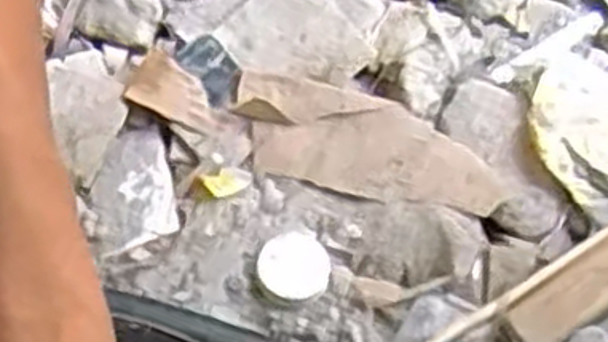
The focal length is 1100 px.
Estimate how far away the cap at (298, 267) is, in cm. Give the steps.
Edges: (255, 268), (332, 268)
Physical size ≈ 4.3 cm
Size in the image = 332 - 255 = 77 px
Depth = focal length · physical size / size in the image = 1100 · 4.3 / 77 = 61.4 cm
